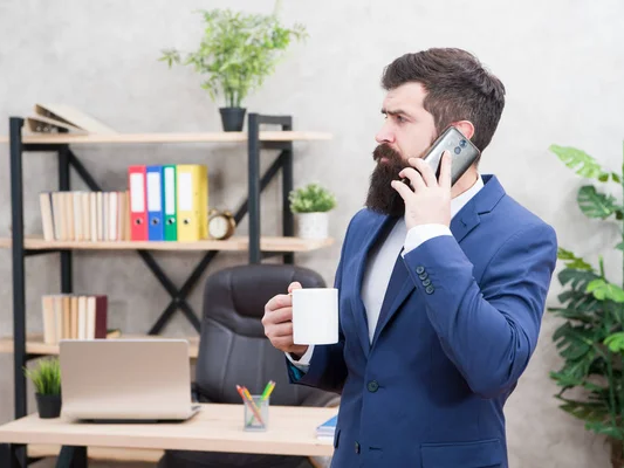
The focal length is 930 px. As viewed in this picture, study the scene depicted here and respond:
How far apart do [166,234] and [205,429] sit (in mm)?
1369

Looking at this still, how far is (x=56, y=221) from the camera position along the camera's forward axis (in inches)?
156

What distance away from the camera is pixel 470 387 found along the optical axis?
1439 mm

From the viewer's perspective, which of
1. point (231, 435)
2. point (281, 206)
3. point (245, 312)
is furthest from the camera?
point (281, 206)

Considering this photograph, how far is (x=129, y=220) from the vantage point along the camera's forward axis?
12.9 ft

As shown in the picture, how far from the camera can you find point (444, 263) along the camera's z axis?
133cm

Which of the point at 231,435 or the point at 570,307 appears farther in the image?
the point at 570,307

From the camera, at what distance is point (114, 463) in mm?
4224

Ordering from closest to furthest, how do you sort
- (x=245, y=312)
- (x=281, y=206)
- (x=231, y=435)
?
1. (x=231, y=435)
2. (x=245, y=312)
3. (x=281, y=206)

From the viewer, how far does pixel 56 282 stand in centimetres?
439

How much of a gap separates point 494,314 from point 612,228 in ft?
8.50

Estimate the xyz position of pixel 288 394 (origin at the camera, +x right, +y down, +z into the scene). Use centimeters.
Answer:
(-8, 56, 325)

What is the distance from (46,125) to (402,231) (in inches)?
108

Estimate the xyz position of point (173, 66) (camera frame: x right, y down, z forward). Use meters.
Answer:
(-0.62, -0.75, 4.16)

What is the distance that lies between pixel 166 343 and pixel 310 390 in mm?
779

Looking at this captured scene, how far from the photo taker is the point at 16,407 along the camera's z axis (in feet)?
13.0

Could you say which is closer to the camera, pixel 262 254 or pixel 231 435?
pixel 231 435

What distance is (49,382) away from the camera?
2.84m

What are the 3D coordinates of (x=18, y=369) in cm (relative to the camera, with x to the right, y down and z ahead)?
(-125, 58, 396)

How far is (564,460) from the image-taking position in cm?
385

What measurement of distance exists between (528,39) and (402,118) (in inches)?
94.6

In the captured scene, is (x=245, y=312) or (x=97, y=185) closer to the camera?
(x=245, y=312)

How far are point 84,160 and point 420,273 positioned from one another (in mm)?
3231
